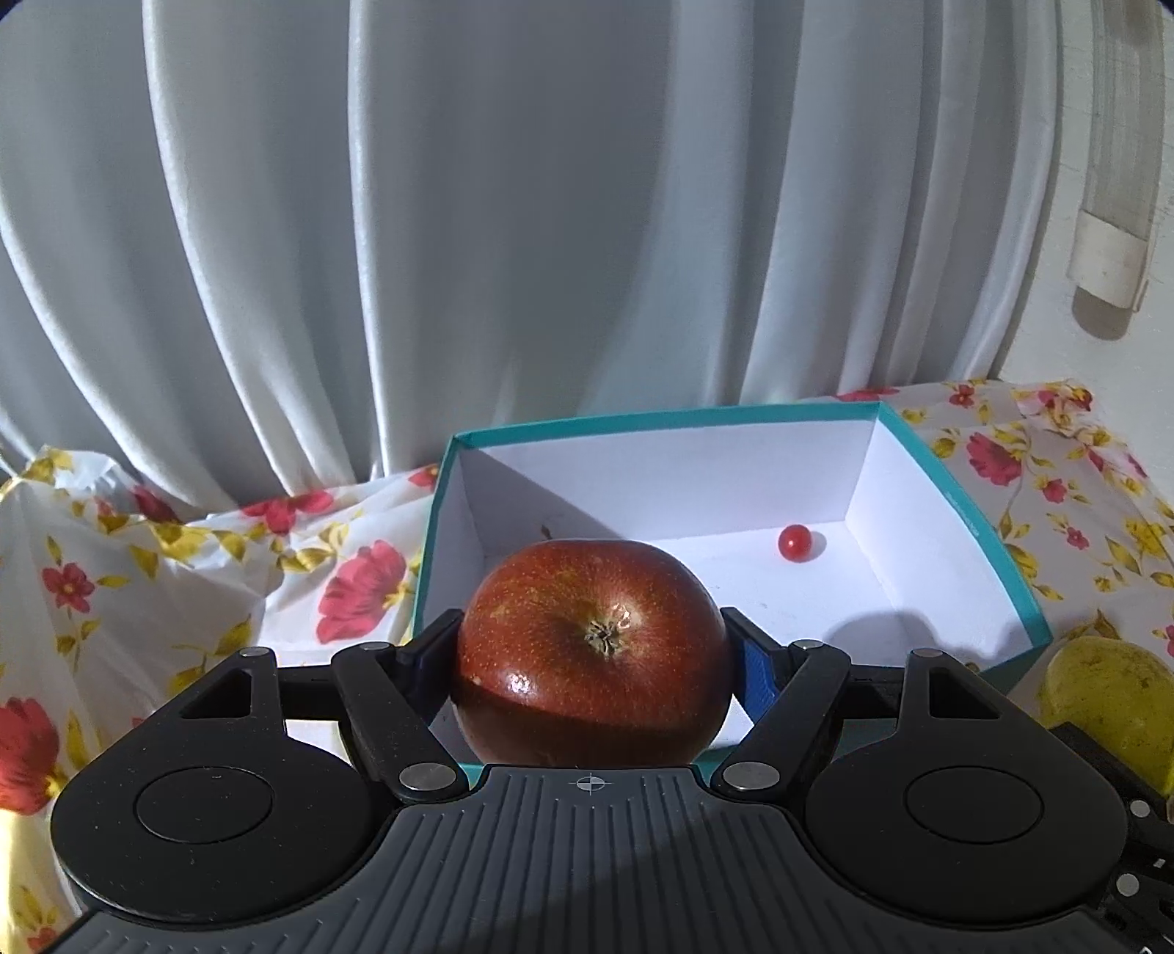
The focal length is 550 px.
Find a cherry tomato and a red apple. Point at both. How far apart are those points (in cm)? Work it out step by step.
Cherry tomato: pixel (797, 538), depth ≈ 36.2 cm
Red apple: pixel (593, 650), depth ≈ 10.1 cm
Difference in the image plane ≈ 14.5 cm
Depth difference = 36.2 - 10.1 = 26.1 cm
Total distance = sqrt(difference in the image plane^2 + depth difference^2) = sqrt(14.5^2 + 26.1^2) = 29.9 cm
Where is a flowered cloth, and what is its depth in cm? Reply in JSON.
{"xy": [124, 601], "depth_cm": 27.5}
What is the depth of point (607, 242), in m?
0.40
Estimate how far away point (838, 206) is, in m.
0.40
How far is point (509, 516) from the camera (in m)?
0.37
